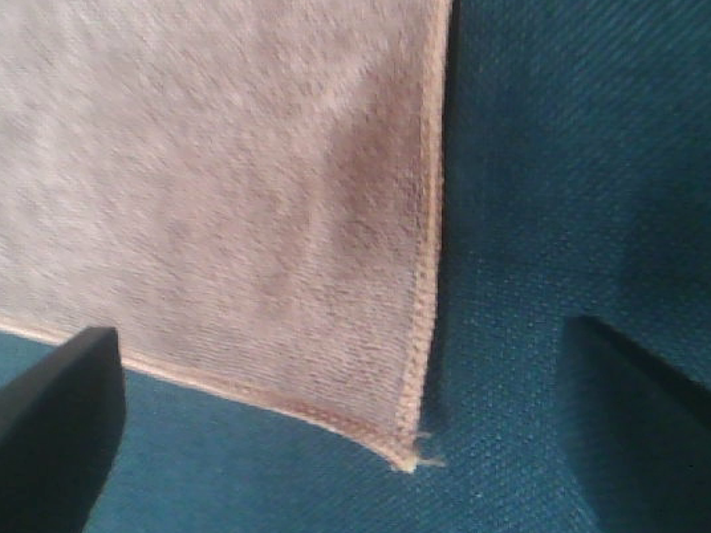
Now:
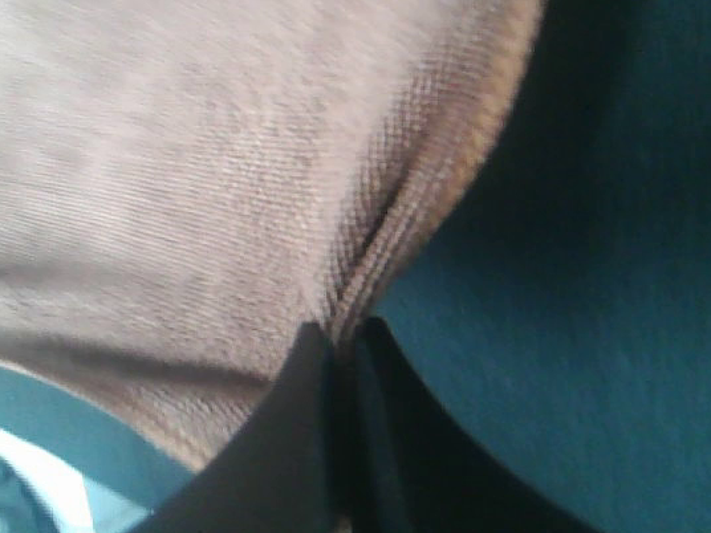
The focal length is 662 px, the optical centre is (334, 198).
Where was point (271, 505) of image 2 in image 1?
on the gripper
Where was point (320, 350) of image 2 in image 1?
on the gripper
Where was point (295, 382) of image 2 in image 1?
on the gripper
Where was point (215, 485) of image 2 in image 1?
on the gripper
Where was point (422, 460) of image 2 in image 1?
on the gripper
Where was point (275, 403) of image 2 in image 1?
on the gripper
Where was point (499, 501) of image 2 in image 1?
on the gripper
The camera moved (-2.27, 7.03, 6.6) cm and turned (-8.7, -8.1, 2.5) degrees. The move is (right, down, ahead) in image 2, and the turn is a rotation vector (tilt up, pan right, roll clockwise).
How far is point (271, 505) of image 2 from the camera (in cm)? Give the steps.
In image 1: it moves with the camera, so can't triangulate
Depth ≈ 6.5 cm
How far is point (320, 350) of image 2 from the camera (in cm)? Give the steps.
In image 1: it moves with the camera, so can't triangulate
Depth ≈ 10.3 cm
